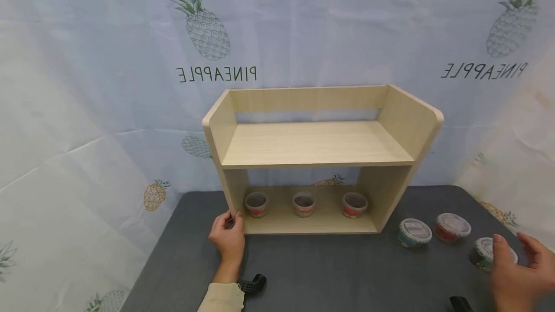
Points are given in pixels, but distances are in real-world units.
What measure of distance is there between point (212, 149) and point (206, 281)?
387mm

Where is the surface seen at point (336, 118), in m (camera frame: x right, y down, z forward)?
(0.160, -0.113, 0.543)

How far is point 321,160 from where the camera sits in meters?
0.39

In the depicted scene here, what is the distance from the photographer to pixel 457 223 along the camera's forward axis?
523 mm

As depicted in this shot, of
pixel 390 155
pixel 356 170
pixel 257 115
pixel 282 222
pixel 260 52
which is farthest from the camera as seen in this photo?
pixel 356 170

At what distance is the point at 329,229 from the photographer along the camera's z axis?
581 millimetres

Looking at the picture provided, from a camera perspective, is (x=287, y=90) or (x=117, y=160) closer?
(x=287, y=90)

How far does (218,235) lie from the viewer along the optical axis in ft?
1.52

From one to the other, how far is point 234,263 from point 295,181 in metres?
0.36

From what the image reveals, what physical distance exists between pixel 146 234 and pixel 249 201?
0.38 m

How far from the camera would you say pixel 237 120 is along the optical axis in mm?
545

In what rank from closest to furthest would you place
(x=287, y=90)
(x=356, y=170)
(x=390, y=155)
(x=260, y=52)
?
(x=390, y=155) → (x=260, y=52) → (x=287, y=90) → (x=356, y=170)

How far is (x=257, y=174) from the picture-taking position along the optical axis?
692mm

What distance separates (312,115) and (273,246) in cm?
41.6

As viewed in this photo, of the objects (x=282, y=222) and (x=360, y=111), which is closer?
(x=360, y=111)

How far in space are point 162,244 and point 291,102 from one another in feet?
1.83

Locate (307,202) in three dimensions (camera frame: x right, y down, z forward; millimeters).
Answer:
(87, 155, 592)

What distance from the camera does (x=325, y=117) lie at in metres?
0.54

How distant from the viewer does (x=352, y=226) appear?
581mm

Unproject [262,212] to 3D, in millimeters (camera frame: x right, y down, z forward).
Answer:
(-46, 190, 597)

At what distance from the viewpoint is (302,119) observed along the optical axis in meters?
0.55

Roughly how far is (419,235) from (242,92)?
0.59 metres
